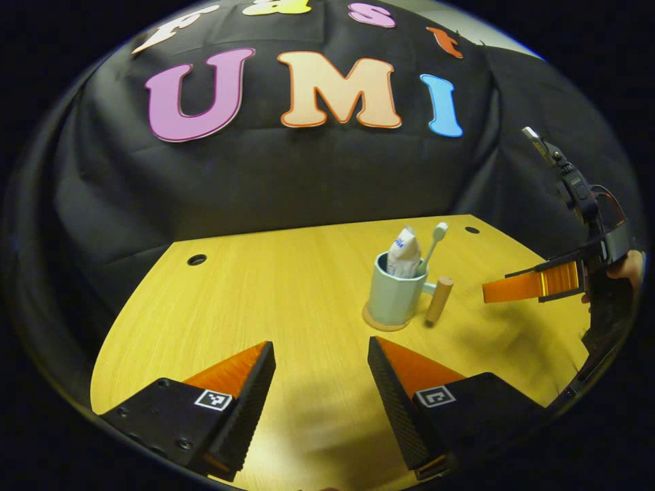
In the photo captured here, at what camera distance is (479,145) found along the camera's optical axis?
625 mm

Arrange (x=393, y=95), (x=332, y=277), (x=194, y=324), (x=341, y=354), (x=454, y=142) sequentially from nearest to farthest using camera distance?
(x=341, y=354), (x=194, y=324), (x=332, y=277), (x=393, y=95), (x=454, y=142)

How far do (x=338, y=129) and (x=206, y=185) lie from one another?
379 millimetres

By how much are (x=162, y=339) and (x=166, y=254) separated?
334mm

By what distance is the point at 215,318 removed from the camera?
1.001ft

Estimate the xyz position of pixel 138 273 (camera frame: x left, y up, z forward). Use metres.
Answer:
(0.566, -0.090, 0.469)

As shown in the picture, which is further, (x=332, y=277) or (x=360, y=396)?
(x=332, y=277)

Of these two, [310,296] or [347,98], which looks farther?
[347,98]

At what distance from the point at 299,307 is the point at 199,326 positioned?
172 mm

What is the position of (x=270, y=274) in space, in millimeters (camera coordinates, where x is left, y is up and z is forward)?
(115, -66, 425)

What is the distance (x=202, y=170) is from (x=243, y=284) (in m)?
0.35

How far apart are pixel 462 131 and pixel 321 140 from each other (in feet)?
1.78

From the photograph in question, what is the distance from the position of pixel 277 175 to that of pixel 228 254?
257 mm

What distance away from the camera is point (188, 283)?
1.253 ft

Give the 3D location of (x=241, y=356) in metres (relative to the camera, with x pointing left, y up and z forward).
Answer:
(0.052, -0.076, 0.108)

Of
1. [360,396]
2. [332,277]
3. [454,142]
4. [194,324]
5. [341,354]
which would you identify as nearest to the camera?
[360,396]

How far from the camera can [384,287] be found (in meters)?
0.27

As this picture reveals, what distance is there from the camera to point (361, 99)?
0.46 meters

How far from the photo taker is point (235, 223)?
57.2 centimetres

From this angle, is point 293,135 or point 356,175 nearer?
point 293,135

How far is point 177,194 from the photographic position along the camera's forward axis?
467 millimetres

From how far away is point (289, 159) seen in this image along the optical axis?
0.51m

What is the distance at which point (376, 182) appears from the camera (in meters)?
0.61
